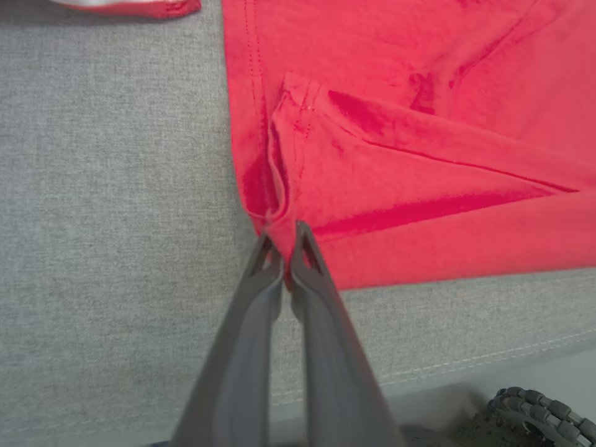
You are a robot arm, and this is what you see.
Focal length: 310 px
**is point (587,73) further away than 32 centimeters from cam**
no

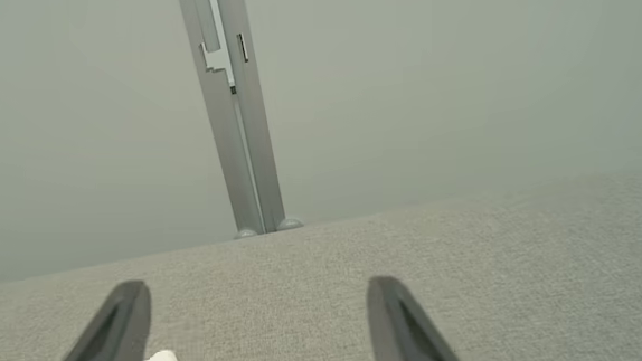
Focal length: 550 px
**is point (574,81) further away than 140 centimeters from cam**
no

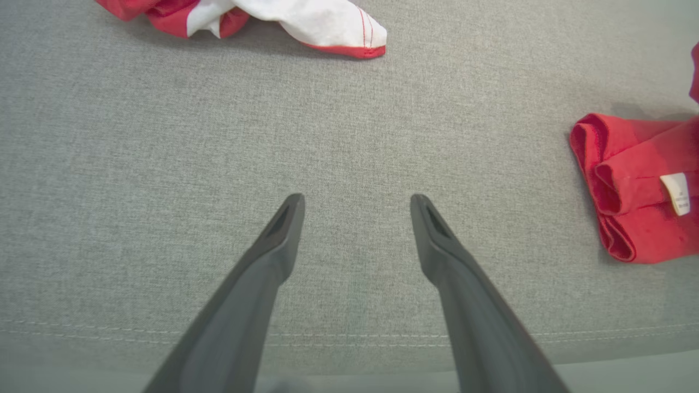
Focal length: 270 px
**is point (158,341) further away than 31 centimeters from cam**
no

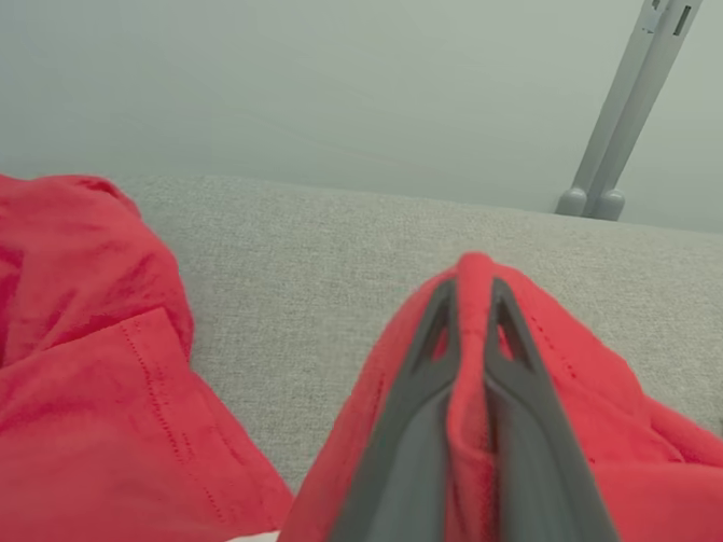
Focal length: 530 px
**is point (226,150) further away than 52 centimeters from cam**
yes

